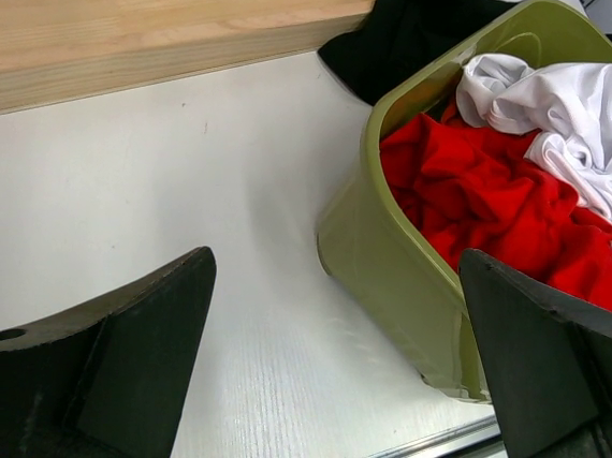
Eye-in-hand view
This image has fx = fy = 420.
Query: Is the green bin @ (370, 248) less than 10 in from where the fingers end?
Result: Yes.
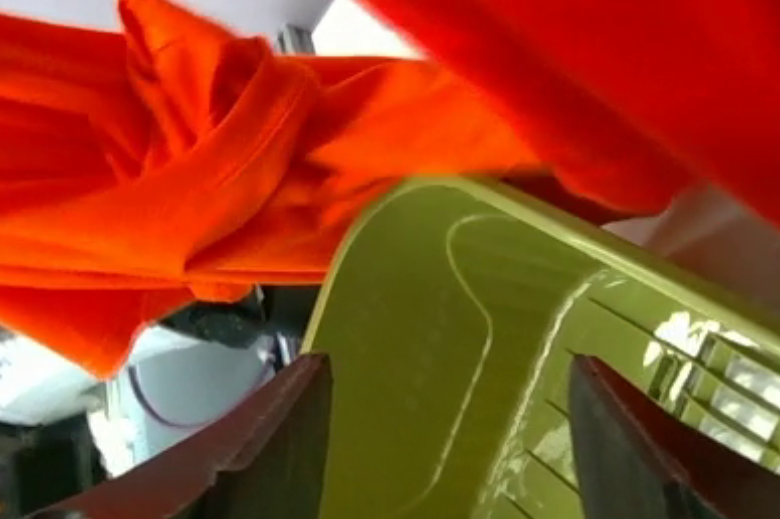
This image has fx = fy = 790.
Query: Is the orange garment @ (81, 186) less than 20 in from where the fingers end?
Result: Yes.
